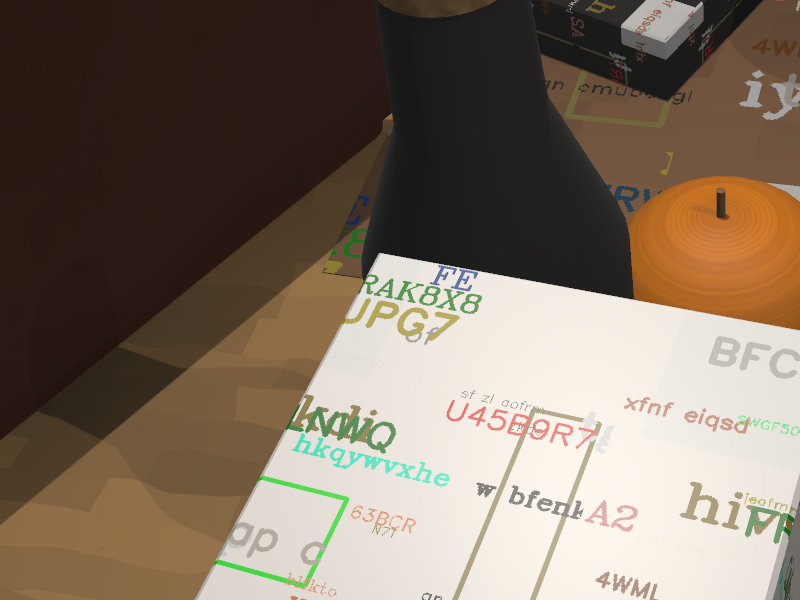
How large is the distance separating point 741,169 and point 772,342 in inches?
13.03

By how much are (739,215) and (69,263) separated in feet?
0.666

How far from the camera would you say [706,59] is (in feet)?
1.882

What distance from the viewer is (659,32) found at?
1.788ft

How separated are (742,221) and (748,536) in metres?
0.247

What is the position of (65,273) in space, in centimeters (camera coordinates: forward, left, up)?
(47.0, 10.4, 0.8)

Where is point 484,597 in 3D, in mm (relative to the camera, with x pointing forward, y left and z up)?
(194, -11, -38)

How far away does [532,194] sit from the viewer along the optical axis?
302 millimetres

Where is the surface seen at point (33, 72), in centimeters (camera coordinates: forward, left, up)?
(39.8, 9.6, 6.0)

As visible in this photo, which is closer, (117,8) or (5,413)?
(117,8)

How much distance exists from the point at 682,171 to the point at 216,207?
16.5cm

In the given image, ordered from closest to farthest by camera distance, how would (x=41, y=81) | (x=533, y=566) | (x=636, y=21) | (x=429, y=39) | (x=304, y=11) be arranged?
(x=533, y=566)
(x=429, y=39)
(x=41, y=81)
(x=304, y=11)
(x=636, y=21)

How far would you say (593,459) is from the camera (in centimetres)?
20.5

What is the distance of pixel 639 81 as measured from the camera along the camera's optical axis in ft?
1.854

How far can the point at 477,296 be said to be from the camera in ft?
0.749

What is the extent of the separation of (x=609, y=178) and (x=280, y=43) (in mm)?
133

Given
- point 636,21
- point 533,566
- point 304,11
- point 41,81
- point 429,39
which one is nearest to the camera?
point 533,566

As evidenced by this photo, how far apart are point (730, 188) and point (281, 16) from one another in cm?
14.8

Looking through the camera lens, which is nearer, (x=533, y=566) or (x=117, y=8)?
(x=533, y=566)

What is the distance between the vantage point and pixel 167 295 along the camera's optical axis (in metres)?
0.529

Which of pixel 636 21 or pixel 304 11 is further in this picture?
pixel 636 21

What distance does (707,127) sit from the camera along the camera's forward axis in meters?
0.550

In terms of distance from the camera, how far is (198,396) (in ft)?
1.655
